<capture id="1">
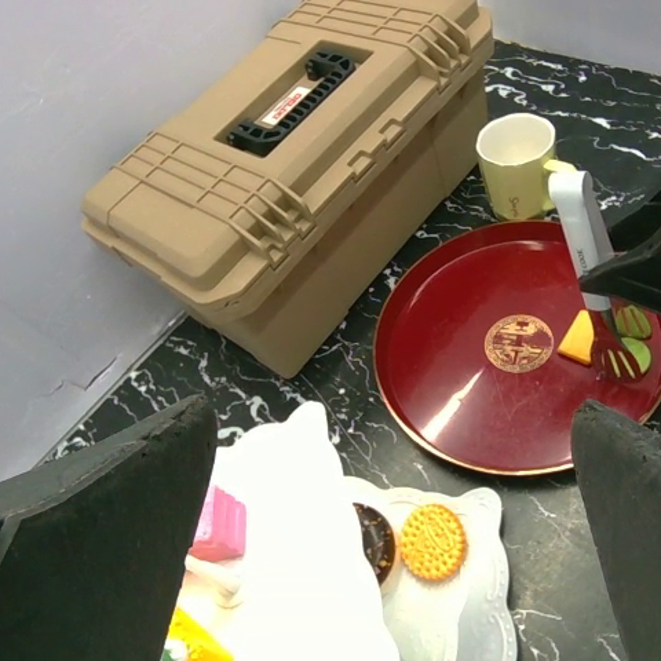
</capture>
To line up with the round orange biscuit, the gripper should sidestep right.
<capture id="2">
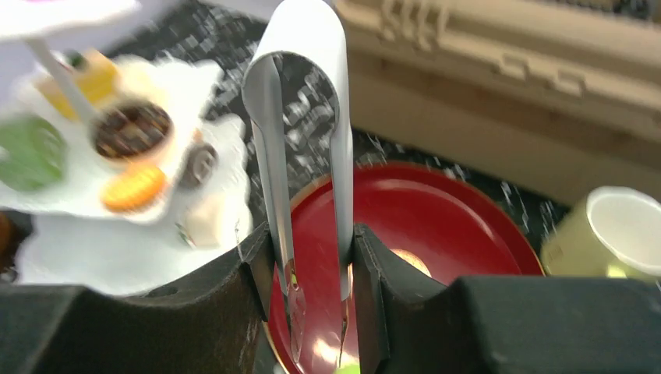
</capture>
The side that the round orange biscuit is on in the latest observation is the left.
